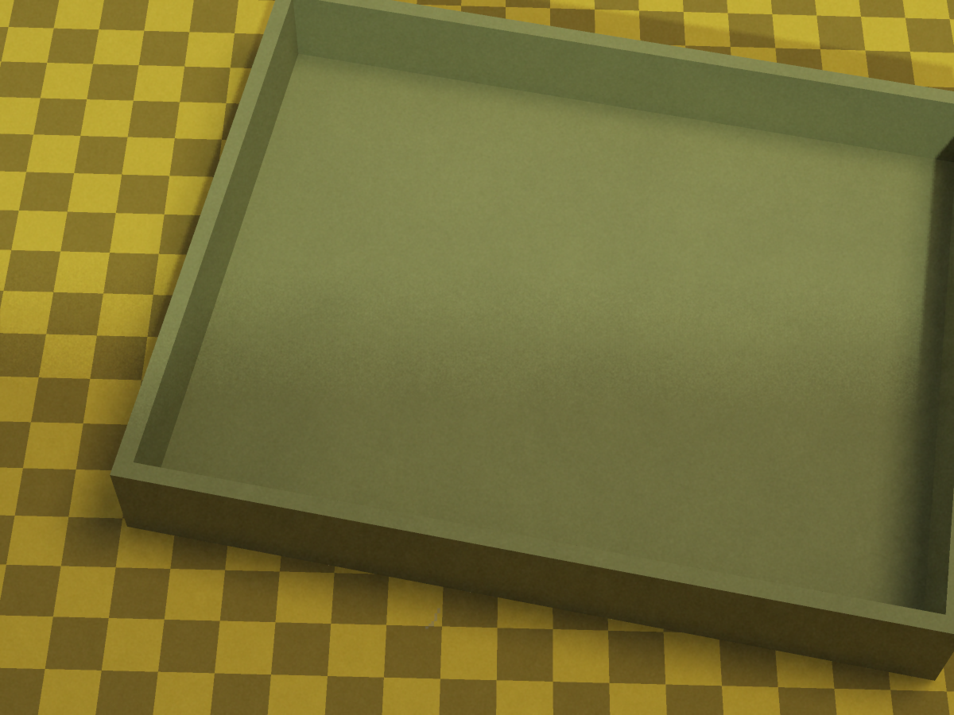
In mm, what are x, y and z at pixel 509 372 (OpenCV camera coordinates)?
(8, 4, 432)

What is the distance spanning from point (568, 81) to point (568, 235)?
46 millimetres

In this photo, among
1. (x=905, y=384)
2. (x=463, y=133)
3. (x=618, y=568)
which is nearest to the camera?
(x=618, y=568)

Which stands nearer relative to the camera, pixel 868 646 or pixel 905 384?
pixel 868 646

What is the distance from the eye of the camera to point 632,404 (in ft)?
1.40

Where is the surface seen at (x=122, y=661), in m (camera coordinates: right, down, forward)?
(-0.079, 0.068, 0.394)

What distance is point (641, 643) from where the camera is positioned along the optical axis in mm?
399

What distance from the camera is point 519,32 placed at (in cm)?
46.0

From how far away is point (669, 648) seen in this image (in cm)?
39.8

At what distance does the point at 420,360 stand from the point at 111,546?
8.6 cm

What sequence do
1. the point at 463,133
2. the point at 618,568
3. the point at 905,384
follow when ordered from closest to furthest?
the point at 618,568, the point at 905,384, the point at 463,133

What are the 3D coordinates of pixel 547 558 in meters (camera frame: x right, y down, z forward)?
(0.015, 0.043, 0.382)

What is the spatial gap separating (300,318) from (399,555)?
74 mm

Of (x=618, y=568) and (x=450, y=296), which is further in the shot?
(x=450, y=296)

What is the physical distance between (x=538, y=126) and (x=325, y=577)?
0.14 m

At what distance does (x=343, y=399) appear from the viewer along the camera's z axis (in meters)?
0.43

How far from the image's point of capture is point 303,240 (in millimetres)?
451

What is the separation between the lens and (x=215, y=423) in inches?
16.65

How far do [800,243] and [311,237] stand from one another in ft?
0.41

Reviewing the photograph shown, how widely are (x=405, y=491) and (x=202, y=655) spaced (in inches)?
2.35

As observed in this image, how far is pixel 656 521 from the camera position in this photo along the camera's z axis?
0.41 meters

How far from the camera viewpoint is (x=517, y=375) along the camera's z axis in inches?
16.99
